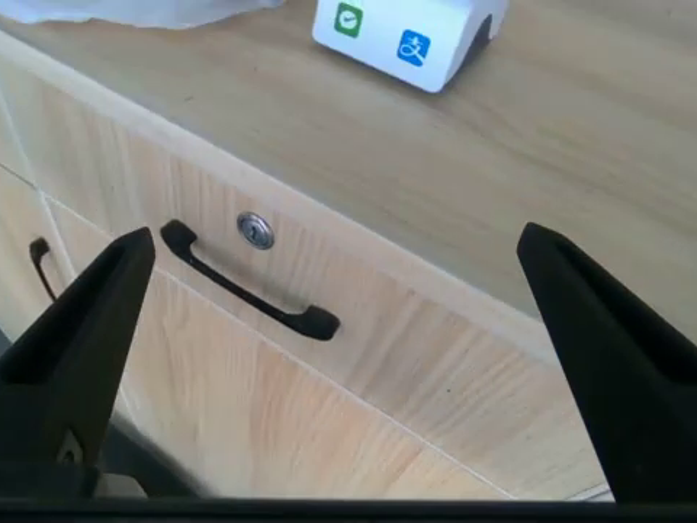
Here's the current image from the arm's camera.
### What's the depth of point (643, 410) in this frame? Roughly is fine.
0.08 metres

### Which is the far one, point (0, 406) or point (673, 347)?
point (673, 347)

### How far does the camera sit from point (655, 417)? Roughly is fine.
0.08 metres

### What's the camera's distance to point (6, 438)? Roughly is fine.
0.06 metres

